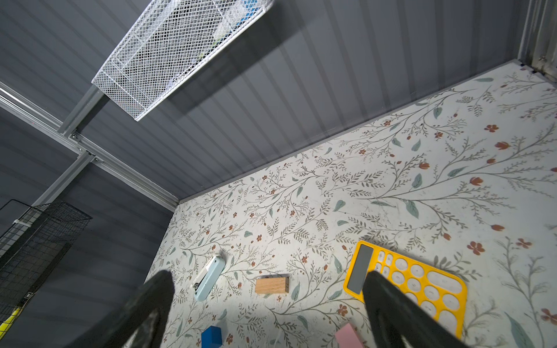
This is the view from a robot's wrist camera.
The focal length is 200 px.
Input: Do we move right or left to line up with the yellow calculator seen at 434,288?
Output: right
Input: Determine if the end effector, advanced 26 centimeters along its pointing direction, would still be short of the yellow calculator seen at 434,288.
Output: no
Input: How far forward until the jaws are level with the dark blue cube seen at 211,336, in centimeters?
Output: 15.0 centimeters
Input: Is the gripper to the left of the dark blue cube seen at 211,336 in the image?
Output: no
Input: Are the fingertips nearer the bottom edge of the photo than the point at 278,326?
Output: no
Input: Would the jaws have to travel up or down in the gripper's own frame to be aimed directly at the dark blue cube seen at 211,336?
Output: down
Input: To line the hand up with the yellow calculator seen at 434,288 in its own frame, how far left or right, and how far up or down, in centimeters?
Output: right: 22.8 centimeters and down: 16.6 centimeters
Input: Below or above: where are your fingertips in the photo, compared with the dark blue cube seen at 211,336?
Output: above
